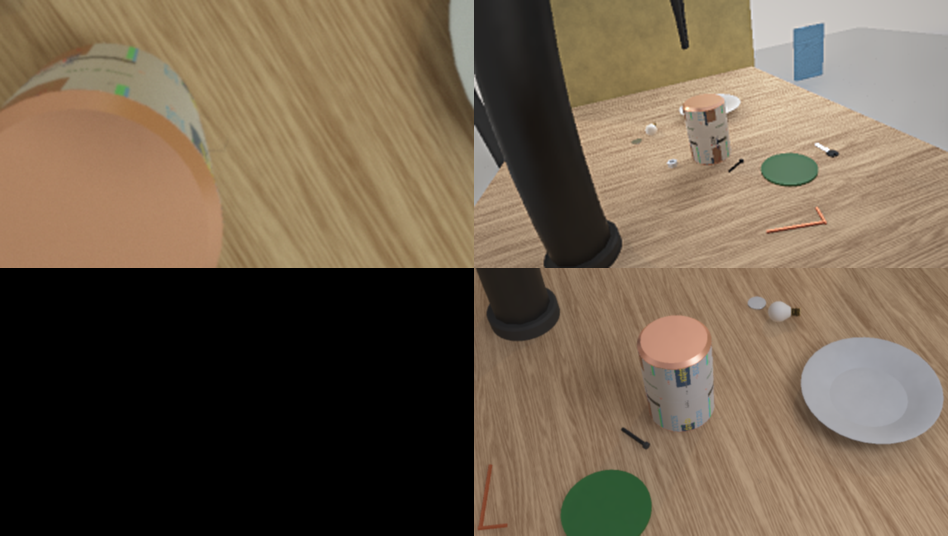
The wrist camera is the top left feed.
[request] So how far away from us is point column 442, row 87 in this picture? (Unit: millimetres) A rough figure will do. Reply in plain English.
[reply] The depth of point column 442, row 87 is 305 mm.
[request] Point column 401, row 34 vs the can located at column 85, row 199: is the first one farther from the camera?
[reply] yep
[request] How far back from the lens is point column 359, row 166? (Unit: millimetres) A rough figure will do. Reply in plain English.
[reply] Point column 359, row 166 sits 310 mm from the camera.
